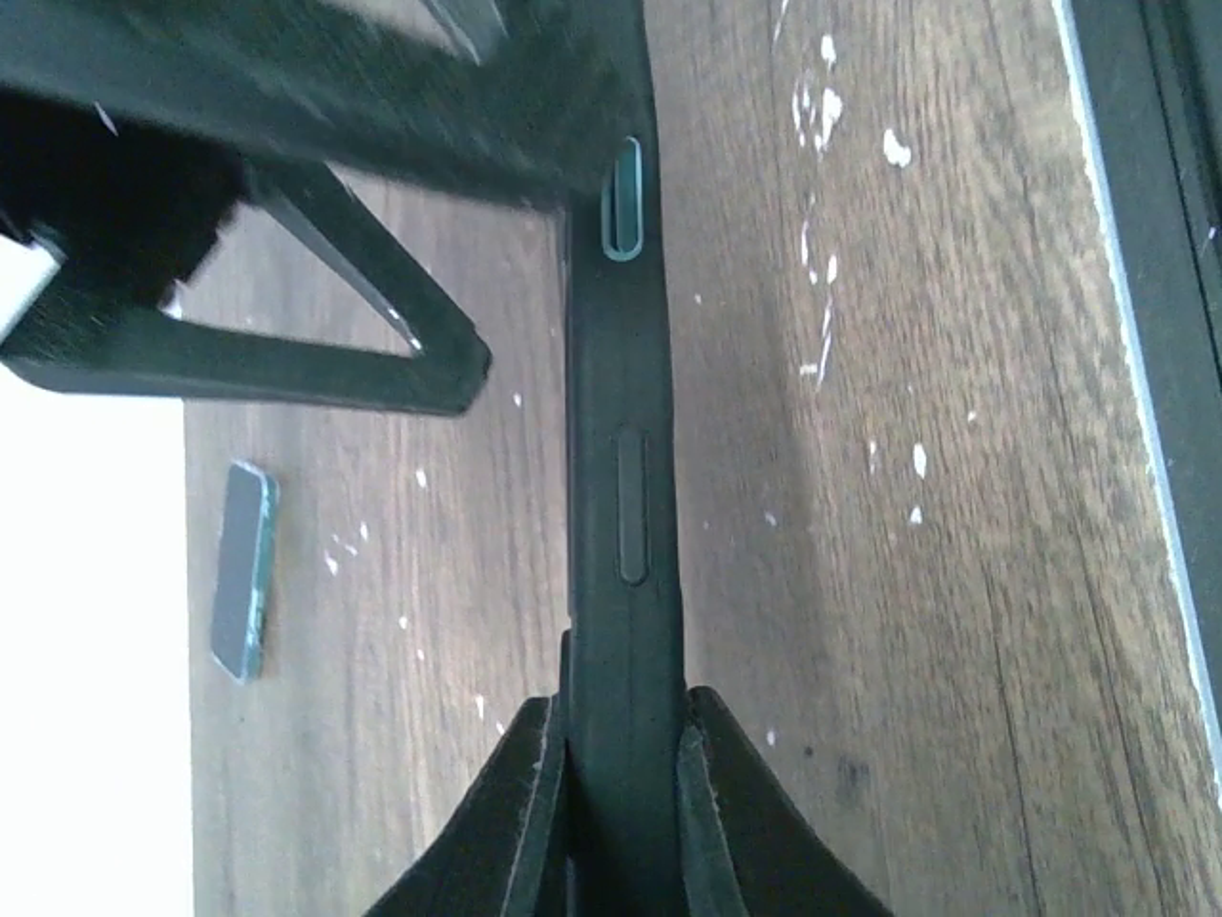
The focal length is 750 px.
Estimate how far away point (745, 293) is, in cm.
25.0
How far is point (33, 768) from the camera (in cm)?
55.7
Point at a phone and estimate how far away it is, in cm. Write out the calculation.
Position in the image: (252, 495)
Opposite edges: (233, 674), (254, 467)
Apparent size = sqrt((254 - 233)^2 + (674 - 467)^2) = 208 px
Real size ≈ 14.8 cm
Distance from the camera = focal length * real size / apparent size = 750 * 14.8 / 208 = 53.4 cm
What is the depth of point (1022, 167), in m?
0.191
